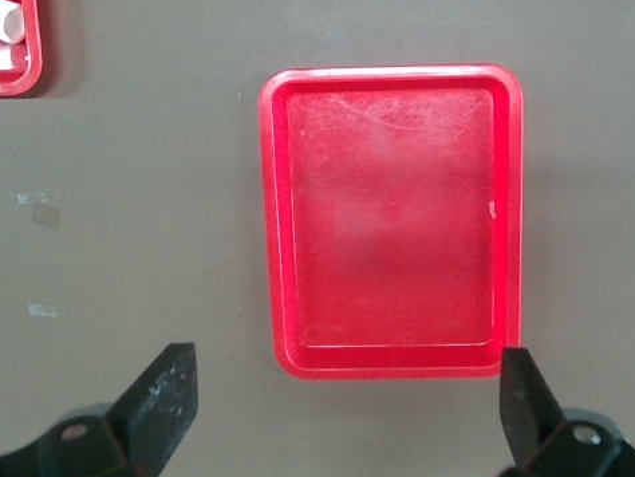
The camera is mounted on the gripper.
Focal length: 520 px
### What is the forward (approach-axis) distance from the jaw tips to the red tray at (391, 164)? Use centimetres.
39.9 centimetres

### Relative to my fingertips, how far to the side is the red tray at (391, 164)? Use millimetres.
19 millimetres to the right

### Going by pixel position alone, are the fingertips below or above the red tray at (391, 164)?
below

